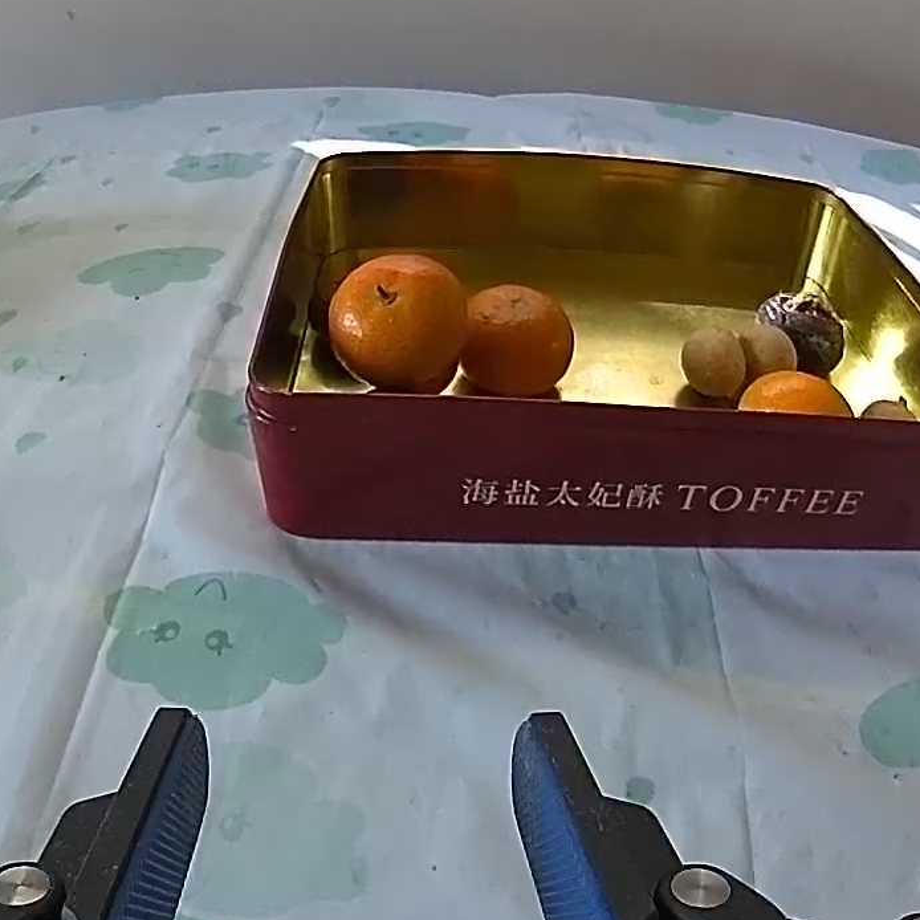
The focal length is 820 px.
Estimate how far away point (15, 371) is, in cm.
31.3
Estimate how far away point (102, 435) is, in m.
0.281
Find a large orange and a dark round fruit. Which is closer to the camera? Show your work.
Large orange: at (399, 316), depth ≈ 23.0 cm
Dark round fruit: at (804, 316), depth ≈ 27.4 cm
Comparison: 23.0 < 27.4
Answer: large orange
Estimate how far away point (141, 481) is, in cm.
26.3
